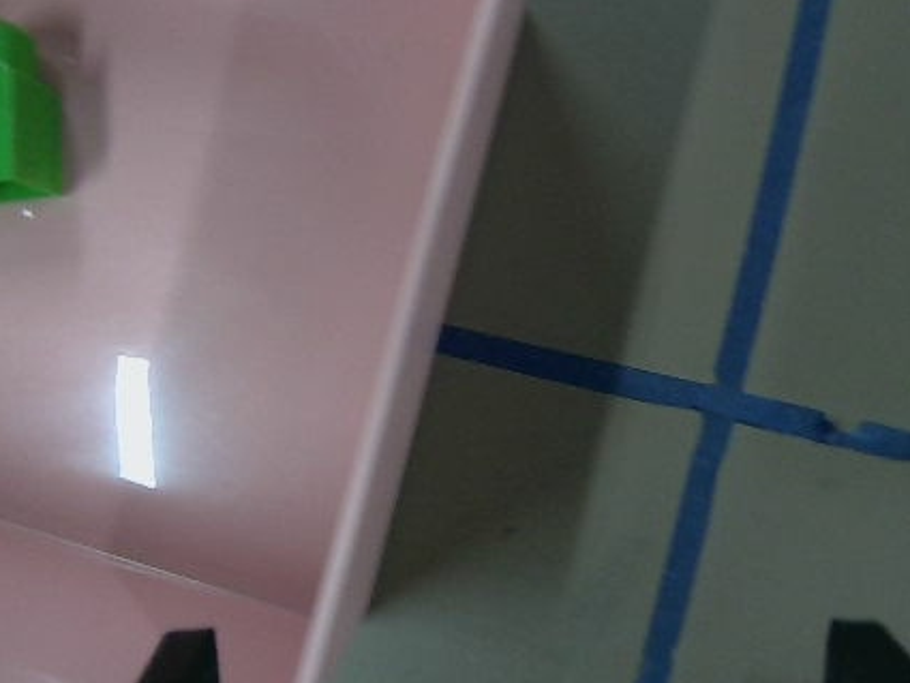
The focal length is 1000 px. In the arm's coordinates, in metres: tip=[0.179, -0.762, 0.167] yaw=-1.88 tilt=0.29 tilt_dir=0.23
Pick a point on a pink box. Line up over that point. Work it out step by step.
Pink box: pixel (99, 418)
Going straight down, the gripper lands at: (559, 534)
Gap right in the picture ≈ -0.156 m
Gap up in the picture ≈ 0.039 m
Picture right, in the arm's axes = (cos(yaw), sin(yaw)) = (cos(-1.88), sin(-1.88)) = (-0.304, -0.953)
Picture up, in the arm's axes = (-sin(yaw), cos(yaw)) = (0.953, -0.304)
Move = gap right × picture right + gap up × picture up = -0.156 × (-0.304, -0.953) + 0.039 × (0.953, -0.304) = (0.085, 0.137) m
Target = tip + move = (0.179, -0.762) + (0.085, 0.137) = (0.264, -0.625) m
Length of the move = √(0.085² + 0.137²) = 0.161 m
Lined up to begin with (within 0.02 m)? 0.161 ≥ 0.02, so no
